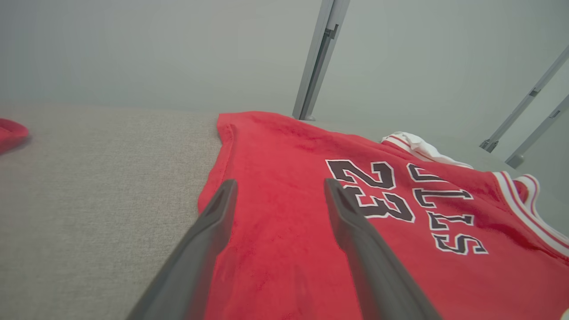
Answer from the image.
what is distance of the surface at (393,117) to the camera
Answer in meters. Estimated at 0.794 meters.
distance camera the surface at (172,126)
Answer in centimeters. 28.0 centimeters.
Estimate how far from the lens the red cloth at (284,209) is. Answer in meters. The depth is 0.189 meters.
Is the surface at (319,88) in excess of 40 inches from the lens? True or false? False.
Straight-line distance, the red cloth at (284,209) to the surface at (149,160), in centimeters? It's about 14.0 centimeters.
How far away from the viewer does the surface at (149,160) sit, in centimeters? The camera is 21.2 centimeters from the surface at (149,160).
